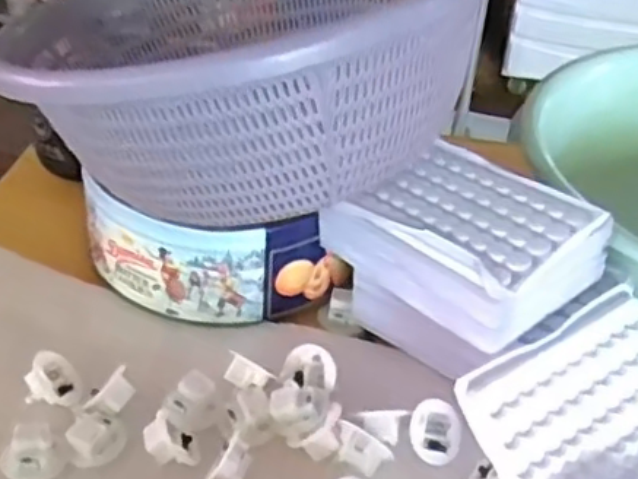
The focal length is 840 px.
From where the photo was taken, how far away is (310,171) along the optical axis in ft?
1.36

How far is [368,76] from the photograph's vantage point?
394 mm

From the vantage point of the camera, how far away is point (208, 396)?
1.491 ft

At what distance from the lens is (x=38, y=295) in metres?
0.47

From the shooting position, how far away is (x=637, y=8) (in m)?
2.00

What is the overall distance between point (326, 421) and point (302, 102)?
0.531ft

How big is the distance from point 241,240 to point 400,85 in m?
0.13

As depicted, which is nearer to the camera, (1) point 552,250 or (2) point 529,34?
(1) point 552,250

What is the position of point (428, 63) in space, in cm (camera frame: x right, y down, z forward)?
(5.5, -8.9, 42.5)

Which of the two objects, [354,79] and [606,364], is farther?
[606,364]

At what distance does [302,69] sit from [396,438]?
0.647 ft

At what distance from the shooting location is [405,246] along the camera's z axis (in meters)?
0.44

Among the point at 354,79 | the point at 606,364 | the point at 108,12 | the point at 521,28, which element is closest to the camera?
the point at 354,79

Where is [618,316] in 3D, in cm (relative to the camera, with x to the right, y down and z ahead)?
(15.6, 4.0, 44.3)

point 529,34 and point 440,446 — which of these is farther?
point 529,34

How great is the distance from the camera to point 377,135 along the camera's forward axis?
42.8cm

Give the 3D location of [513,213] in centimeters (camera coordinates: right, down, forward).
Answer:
(10.2, -1.3, 44.5)

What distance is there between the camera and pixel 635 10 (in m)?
2.00

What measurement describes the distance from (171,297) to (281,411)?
10.9 centimetres

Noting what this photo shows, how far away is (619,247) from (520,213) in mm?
60

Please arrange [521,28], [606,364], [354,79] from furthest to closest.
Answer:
[521,28] → [606,364] → [354,79]

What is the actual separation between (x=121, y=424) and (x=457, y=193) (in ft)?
0.72

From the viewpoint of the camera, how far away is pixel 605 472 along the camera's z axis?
16.33 inches
